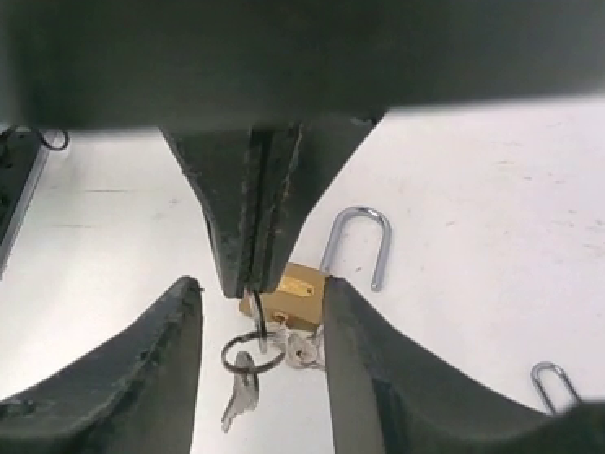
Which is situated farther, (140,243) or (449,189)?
(449,189)

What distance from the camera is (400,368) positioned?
0.301 ft

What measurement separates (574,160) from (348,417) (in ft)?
1.75

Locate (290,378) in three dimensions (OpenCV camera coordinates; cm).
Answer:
(-0.9, 10.0, 42.1)

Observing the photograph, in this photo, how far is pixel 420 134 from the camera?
1.954ft

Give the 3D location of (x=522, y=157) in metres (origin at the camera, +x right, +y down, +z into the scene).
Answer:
(0.197, -0.063, 0.577)

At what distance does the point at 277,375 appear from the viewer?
0.42m

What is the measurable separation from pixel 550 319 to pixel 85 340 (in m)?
0.33

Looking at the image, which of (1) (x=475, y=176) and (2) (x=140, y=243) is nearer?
(2) (x=140, y=243)

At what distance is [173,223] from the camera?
510 mm

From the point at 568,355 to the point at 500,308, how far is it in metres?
0.05

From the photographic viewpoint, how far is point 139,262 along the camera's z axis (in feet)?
1.58

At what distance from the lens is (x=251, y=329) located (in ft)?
1.46

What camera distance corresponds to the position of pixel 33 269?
0.47 m

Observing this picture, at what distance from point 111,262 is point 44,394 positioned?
1.378 ft

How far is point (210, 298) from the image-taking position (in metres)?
0.46

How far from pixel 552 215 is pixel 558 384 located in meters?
0.16

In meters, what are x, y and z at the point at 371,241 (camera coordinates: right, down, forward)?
(0.054, 0.011, 0.504)

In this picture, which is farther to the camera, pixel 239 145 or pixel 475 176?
pixel 475 176

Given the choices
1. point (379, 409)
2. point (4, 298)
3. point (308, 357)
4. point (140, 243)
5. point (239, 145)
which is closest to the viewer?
point (379, 409)

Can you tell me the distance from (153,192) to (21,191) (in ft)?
0.37

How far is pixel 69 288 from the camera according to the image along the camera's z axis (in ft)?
1.52

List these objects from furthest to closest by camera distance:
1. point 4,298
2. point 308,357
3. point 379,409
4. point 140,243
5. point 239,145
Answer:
point 140,243, point 4,298, point 308,357, point 239,145, point 379,409
